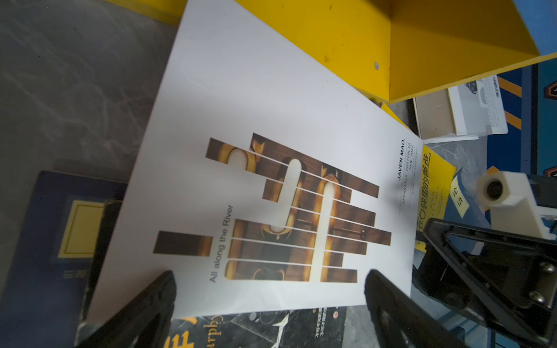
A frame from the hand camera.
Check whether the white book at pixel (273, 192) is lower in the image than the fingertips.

No.

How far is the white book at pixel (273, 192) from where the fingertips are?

0.050 m.

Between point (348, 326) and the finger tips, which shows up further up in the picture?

The finger tips.

